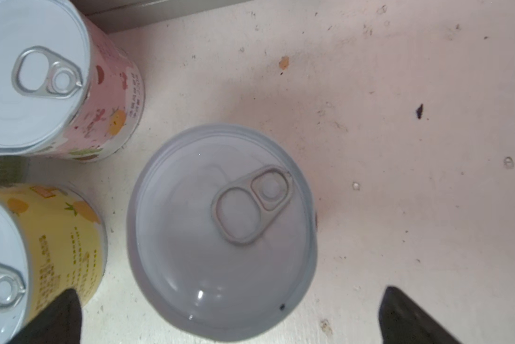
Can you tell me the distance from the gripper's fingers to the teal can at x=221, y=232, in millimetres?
29
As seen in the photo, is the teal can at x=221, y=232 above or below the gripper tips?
above
